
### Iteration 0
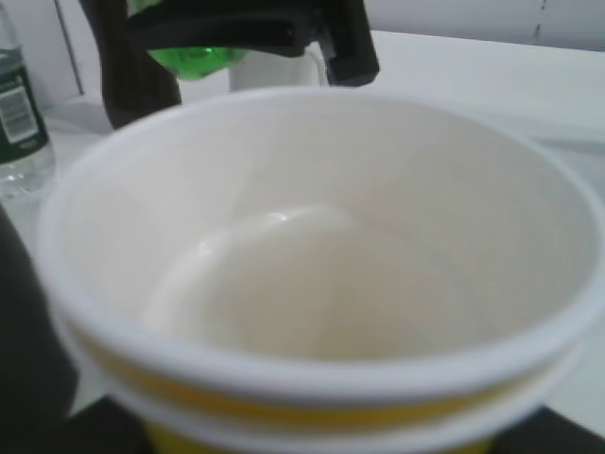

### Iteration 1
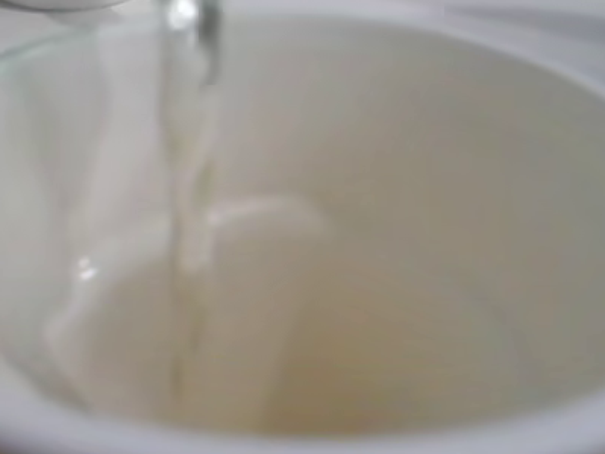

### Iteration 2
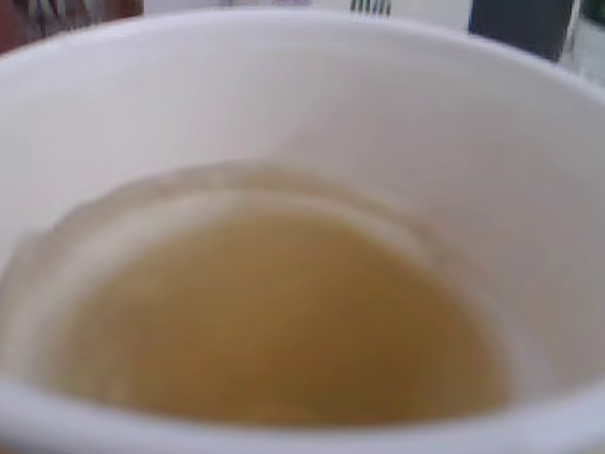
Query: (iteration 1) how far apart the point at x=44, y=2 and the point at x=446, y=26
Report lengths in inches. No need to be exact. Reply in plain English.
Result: The point at x=44, y=2 and the point at x=446, y=26 sit about 7 inches from each other.
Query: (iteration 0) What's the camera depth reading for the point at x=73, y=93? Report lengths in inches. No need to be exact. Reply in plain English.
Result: From the lens, the point at x=73, y=93 is about 18 inches away.
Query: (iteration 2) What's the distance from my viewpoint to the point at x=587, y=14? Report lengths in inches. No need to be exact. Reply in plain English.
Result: From the lens, the point at x=587, y=14 is about 12 inches away.
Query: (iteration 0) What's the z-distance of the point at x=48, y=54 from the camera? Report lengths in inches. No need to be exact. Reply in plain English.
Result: The range from the camera to the point at x=48, y=54 is 16 inches.
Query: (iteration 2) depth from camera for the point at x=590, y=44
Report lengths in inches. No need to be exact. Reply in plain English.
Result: The z-distance from the camera to the point at x=590, y=44 is 13 inches.
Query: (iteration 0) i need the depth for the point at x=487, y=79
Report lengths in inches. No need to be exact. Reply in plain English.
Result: Along the camera's viewing axis, the point at x=487, y=79 is 19 inches out.
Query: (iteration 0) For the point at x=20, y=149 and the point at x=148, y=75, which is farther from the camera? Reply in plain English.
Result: Given the point at x=20, y=149 and the point at x=148, y=75, the farther one from the lens is the point at x=148, y=75.
